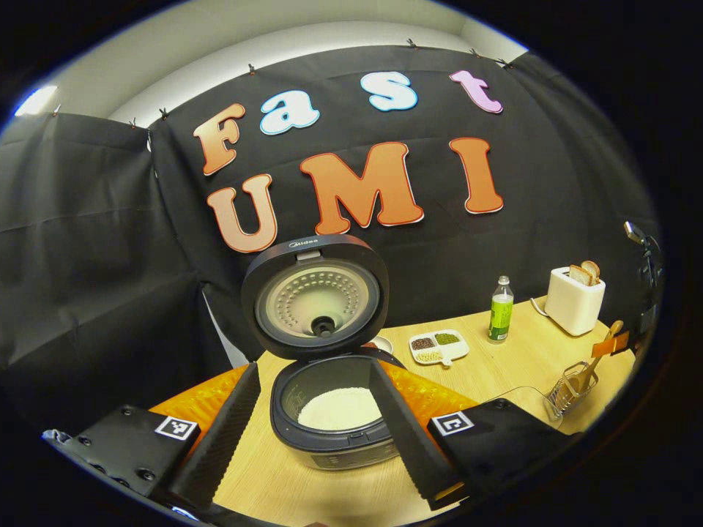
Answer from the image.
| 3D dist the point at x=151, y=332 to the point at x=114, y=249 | 38.0 cm |
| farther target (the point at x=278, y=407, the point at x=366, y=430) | the point at x=278, y=407 |
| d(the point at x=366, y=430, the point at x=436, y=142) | 85.0 cm |
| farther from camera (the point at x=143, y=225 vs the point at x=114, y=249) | the point at x=143, y=225 |
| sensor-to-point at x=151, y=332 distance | 58.9 cm |
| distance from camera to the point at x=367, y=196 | 72.5 cm |
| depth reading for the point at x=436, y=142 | 64.9 cm |
